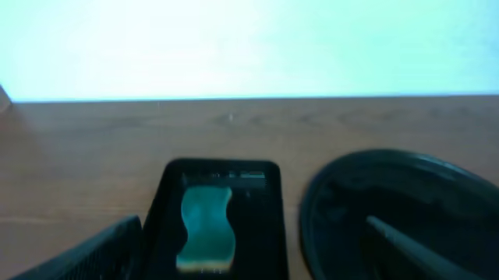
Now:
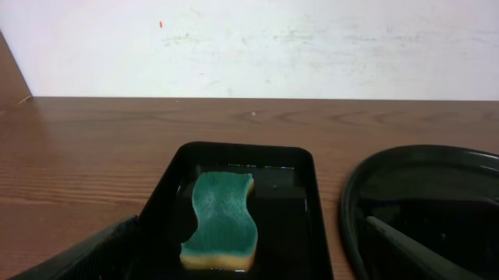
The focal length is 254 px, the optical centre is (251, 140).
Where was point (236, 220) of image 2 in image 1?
[218, 231]
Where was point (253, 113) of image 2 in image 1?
[231, 116]
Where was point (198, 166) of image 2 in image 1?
[184, 175]
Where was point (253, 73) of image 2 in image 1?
[229, 76]
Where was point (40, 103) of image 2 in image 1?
[21, 110]
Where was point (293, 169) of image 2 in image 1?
[264, 178]
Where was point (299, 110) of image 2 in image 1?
[272, 111]
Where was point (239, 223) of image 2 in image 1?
[221, 234]
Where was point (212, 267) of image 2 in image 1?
[201, 270]
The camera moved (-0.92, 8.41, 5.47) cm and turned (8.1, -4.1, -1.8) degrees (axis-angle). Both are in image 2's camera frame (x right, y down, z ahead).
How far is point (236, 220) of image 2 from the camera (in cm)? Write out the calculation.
Same point in image 1: (218, 231)
Lens distortion: small
With the camera's turn undone = (218, 231) rotated by (-8.1, 4.1, 1.8) degrees = (231, 272)
Parallax in y = 272 - 220 = 52 px
Pixels from centre = 272 - 140 = 132 px
Depth = (focal length * move down - pixels from centre * move ahead) / parallax = (254 * 8.41 - 132 * 5.47) / 52 = (2136.14 - 722.04) / 52 = 1414.1 / 52 = 27.2 cm
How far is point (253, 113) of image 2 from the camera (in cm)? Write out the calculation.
Same point in image 1: (231, 116)
Lens distortion: small
With the camera's turn undone = (231, 116) rotated by (-8.1, 4.1, 1.8) degrees = (249, 152)
Parallax in y = 152 - 113 = 39 px
Pixels from centre = 152 - 140 = 12 px
Depth = (focal length * move down - pixels from centre * move ahead) / parallax = (254 * 8.41 - 12 * 5.47) / 39 = (2136.14 - 65.64) / 39 = 2070.5 / 39 = 53.1 cm
